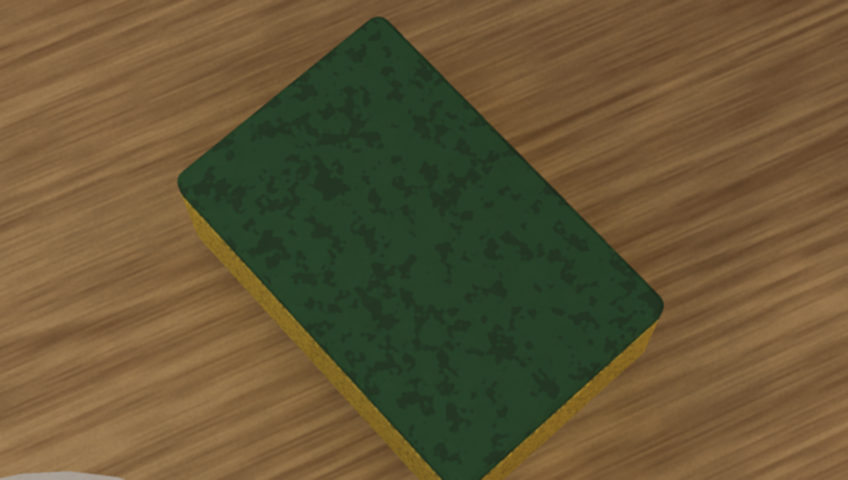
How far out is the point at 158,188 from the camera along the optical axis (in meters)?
0.41

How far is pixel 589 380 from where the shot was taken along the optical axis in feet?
1.17

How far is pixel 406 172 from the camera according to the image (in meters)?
0.37

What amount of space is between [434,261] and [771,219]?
88 millimetres

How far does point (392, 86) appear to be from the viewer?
1.231 feet

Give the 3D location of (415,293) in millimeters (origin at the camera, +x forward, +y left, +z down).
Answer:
(360, 2, 11)

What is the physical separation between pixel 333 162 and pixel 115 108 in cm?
7.0

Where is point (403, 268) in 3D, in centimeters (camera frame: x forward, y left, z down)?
(36.2, 0.4, 0.6)

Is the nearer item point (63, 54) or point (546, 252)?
point (546, 252)

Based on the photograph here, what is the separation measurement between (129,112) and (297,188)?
0.210 feet

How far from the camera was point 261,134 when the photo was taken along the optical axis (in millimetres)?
372

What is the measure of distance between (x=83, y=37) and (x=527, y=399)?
0.15m

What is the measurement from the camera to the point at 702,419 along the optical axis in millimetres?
387

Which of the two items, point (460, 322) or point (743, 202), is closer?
point (460, 322)

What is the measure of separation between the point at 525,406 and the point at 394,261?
4.1 cm

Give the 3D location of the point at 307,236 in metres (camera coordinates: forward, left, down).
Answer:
(0.364, 0.025, -0.001)

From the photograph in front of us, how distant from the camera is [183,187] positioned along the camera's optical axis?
36.8 cm

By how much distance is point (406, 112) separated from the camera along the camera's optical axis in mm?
373

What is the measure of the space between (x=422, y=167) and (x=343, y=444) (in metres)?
0.07

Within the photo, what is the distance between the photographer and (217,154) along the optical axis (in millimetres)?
370
